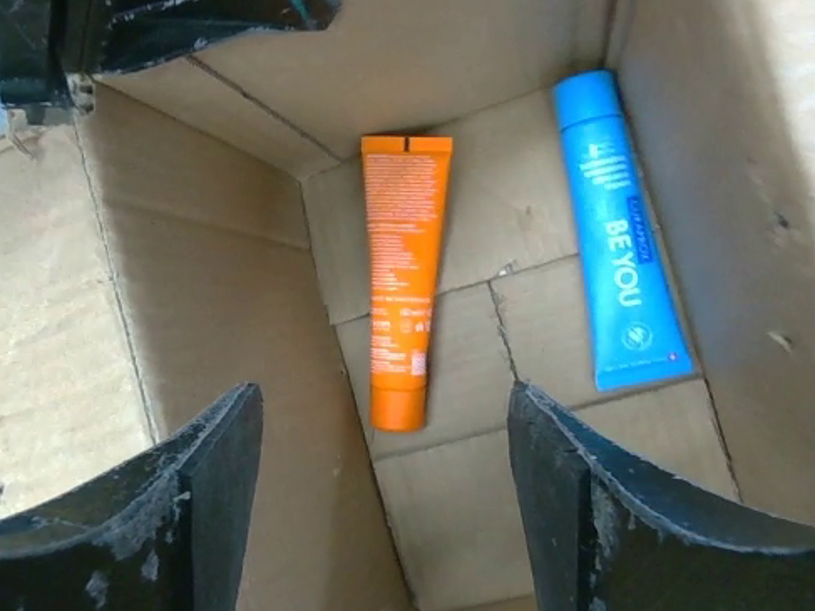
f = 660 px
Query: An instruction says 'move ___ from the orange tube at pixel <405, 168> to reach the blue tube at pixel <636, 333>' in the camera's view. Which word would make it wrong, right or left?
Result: Left
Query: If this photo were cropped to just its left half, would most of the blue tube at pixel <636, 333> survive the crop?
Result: No
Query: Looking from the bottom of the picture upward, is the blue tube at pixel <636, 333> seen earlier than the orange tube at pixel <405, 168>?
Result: Yes
